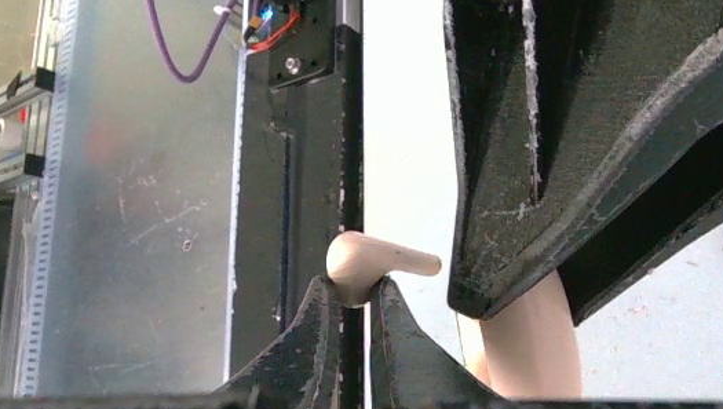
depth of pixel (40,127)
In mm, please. It's roughly 818 millimeters from the lens.
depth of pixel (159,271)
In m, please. 0.592 meters from the camera.
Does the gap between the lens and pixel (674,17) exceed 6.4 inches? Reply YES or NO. NO
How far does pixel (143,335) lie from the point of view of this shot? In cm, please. Close to 59.0 centimeters.
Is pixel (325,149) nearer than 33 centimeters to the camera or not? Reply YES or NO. NO
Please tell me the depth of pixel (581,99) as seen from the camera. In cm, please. Looks like 11.4 centimeters.
